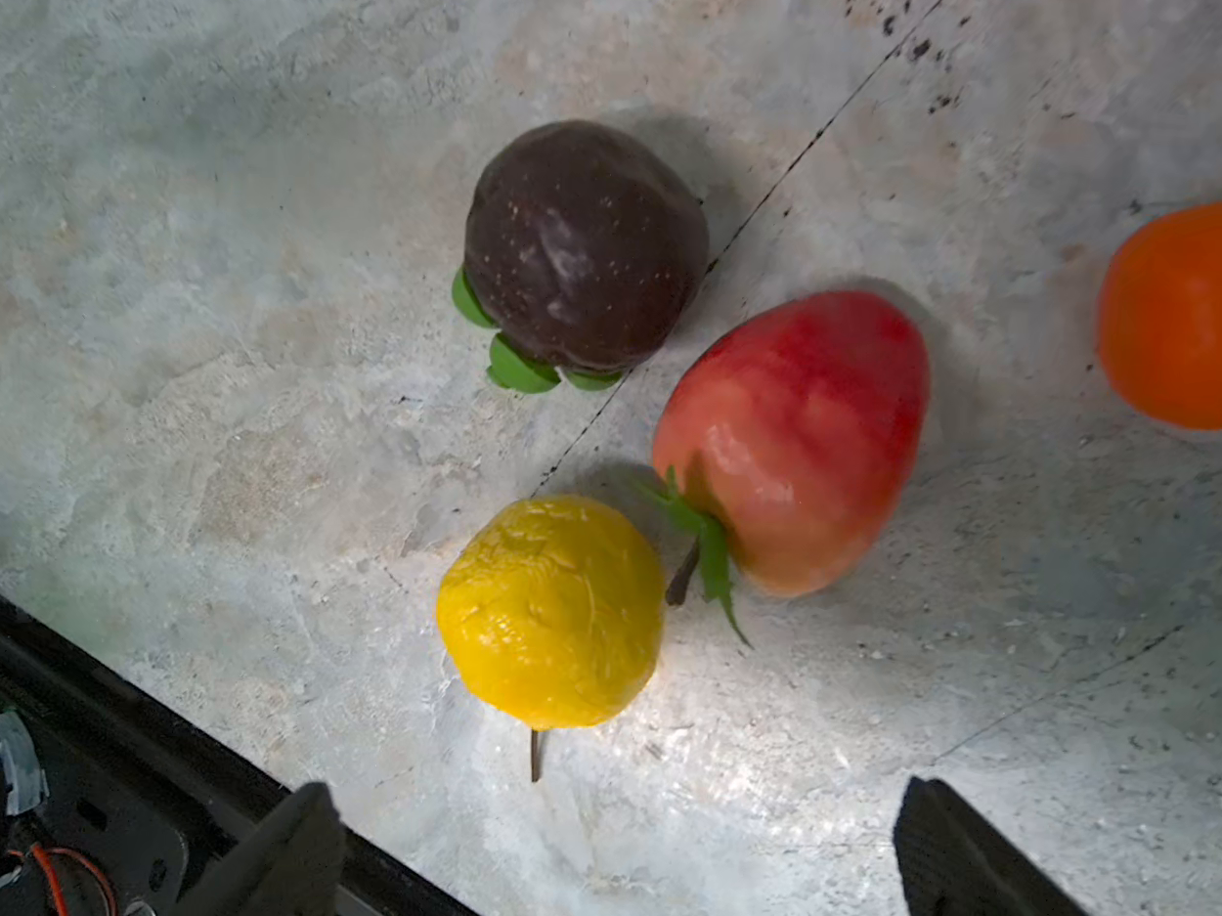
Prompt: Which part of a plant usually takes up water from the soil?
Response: The roots

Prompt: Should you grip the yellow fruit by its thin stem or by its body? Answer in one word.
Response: Body

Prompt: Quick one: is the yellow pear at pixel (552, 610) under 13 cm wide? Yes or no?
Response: Yes.

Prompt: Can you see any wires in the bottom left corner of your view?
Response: Yes, there are orange-red wires in the bottom left corner.

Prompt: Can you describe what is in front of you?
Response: Several fruit-like objects lie on a mottled grey surface: a dark brown round one with green leaves, a red and peach one with a green leafy stem, a wrinkled yellow one, and an orange one cut off by the right edge. A black structure with some wiring is in the lower left corner, and two dark gripper fingers reach in from the bottom.

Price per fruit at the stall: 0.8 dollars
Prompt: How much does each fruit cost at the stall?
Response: 0.8 dollars

